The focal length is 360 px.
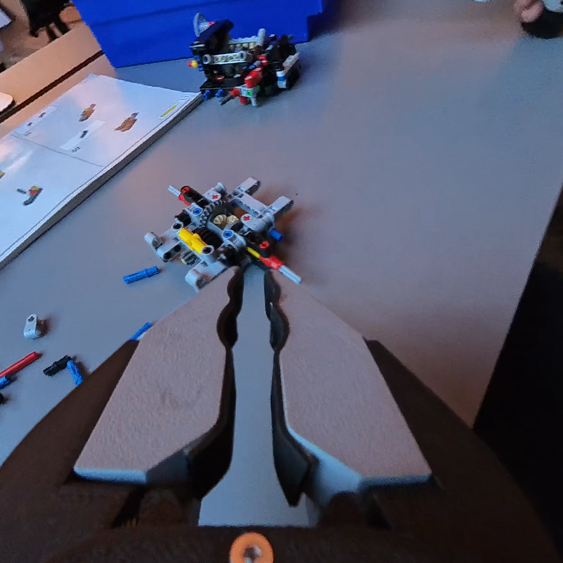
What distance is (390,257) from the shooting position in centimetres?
22.0

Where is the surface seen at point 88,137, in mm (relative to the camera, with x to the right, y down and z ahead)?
(-201, -145, 368)

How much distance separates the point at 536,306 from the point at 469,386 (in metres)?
0.07

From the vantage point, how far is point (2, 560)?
1.84 inches

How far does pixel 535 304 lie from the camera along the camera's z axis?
20.1cm

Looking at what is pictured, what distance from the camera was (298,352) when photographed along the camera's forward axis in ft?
0.30

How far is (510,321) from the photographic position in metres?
0.18

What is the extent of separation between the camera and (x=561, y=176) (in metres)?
0.24

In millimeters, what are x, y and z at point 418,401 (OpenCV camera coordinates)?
(29, 27, 79)

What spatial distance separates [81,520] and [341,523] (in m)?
0.04

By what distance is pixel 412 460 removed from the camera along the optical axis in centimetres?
6.6

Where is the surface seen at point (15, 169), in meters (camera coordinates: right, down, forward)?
(-0.270, -0.110, 0.352)

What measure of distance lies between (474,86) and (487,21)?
118 millimetres

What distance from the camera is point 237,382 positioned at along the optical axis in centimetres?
18.3

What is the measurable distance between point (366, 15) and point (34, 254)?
0.44 metres

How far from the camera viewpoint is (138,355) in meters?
0.09
